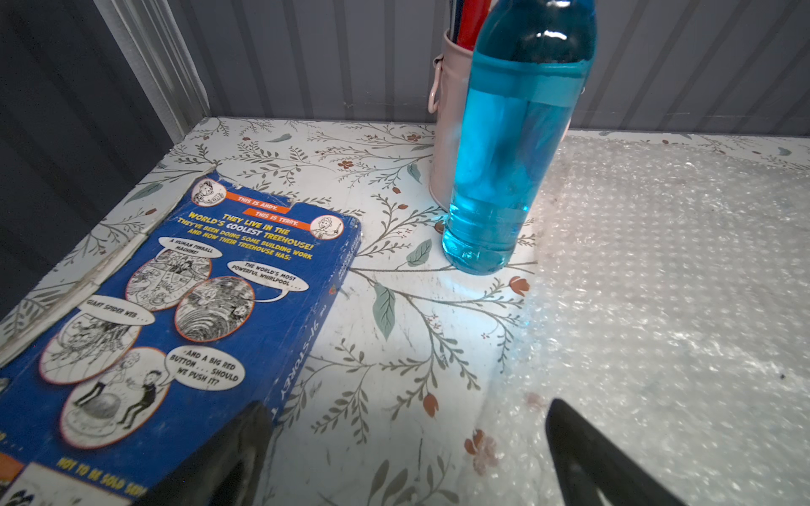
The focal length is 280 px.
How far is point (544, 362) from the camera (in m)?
0.167
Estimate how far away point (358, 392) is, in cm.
15.4
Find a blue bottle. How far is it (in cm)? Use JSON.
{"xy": [535, 46], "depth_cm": 11.7}
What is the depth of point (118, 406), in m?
0.120
